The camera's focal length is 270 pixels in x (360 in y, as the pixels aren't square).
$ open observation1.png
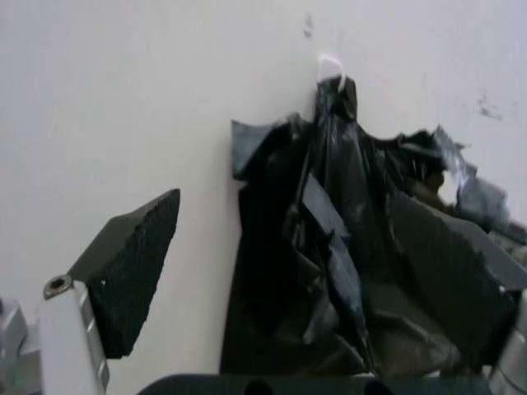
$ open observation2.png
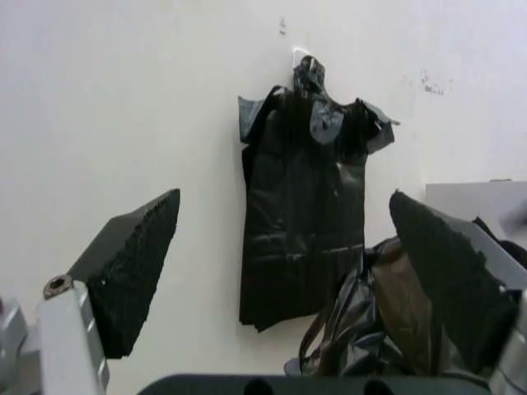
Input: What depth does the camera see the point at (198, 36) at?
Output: The camera is 19.1 inches from the point at (198, 36).
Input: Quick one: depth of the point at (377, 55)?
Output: Looks like 29.2 inches.
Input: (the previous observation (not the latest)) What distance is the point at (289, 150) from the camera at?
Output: It's about 14.9 inches away.
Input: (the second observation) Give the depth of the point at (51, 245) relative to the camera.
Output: The depth is 14.7 inches.
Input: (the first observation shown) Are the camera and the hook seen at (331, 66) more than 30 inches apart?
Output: Nope.
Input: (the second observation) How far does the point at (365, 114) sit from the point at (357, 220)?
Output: It's about 6.8 inches.
